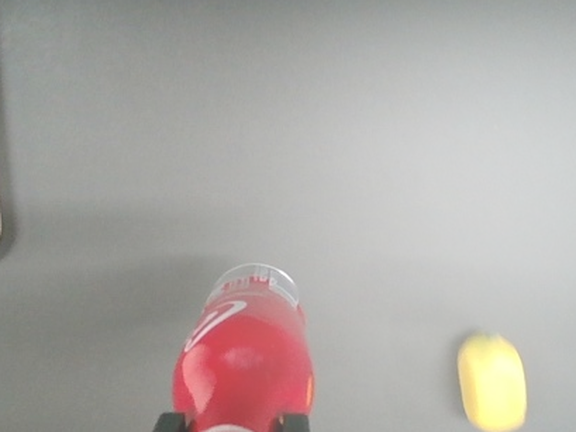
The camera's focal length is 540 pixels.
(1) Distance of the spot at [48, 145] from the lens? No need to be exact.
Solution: 413mm
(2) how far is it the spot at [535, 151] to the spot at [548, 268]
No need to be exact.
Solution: 94mm
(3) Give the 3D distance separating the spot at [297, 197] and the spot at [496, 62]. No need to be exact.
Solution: 173mm
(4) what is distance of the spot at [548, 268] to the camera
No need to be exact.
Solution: 439mm
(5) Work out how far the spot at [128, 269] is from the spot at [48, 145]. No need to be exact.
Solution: 114mm
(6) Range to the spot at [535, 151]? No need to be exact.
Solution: 421mm
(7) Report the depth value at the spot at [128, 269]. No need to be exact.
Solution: 433mm
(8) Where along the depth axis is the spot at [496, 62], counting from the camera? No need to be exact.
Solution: 409mm
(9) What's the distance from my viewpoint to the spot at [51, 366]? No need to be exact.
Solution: 448mm
